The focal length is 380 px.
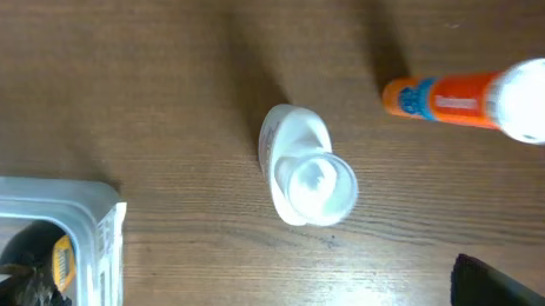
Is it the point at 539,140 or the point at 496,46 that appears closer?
the point at 539,140

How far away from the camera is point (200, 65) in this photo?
28.0 centimetres

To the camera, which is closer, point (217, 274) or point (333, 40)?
point (333, 40)

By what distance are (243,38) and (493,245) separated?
262 mm

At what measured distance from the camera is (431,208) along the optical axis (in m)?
0.318

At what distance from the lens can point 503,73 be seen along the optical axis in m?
0.171

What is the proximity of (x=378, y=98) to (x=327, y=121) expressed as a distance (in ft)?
0.139

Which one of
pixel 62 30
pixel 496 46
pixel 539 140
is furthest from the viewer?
pixel 496 46

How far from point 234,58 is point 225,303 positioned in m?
0.196

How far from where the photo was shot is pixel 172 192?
0.293 m

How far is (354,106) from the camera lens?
0.975 ft

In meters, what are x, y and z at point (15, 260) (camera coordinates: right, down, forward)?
(-0.118, 0.050, 0.166)

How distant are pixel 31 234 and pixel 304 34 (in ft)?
0.719

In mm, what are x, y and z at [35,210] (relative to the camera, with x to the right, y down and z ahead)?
(-127, 31, 194)

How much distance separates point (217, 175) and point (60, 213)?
121 millimetres

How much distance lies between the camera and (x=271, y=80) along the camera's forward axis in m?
0.287

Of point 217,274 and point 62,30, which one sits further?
point 217,274

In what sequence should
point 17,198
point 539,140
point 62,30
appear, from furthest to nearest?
point 62,30, point 17,198, point 539,140

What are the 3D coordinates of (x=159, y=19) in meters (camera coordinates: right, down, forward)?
(-0.083, -0.098, 0.271)

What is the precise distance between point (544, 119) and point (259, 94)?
0.573ft

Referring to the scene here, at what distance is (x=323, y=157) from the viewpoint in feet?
0.517

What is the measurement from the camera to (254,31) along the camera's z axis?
0.280 metres

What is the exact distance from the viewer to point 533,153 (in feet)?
1.046
